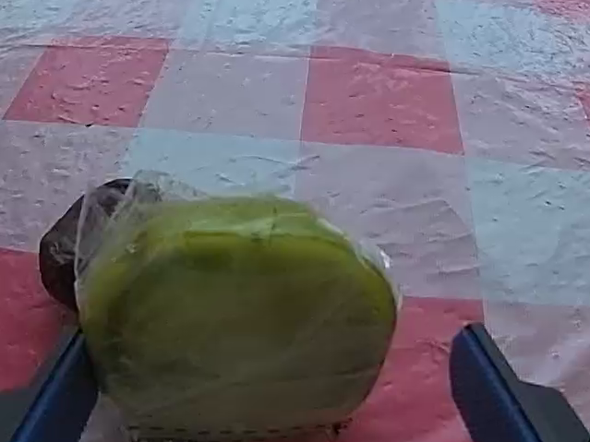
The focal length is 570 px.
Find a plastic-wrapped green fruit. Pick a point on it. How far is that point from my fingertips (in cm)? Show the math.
Where the fingertips would meet: at (280, 347), depth: about 12.9 cm
Plastic-wrapped green fruit: at (240, 317), depth: about 10.0 cm
Forward = object depth - fingertip depth = 10.0 - 12.9 = -2.9 cm
Right of the fingertips: about -0.7 cm
Down from the fingertips: about -1.4 cm
Straight-line distance = sqrt(forward^2 + right^2 + down^2) = sqrt((-2.9)^2 + (-0.7)^2 + (-1.4)^2) = 3.3 cm
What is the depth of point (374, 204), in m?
0.17
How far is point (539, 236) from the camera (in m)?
0.17
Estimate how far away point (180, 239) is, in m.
0.10
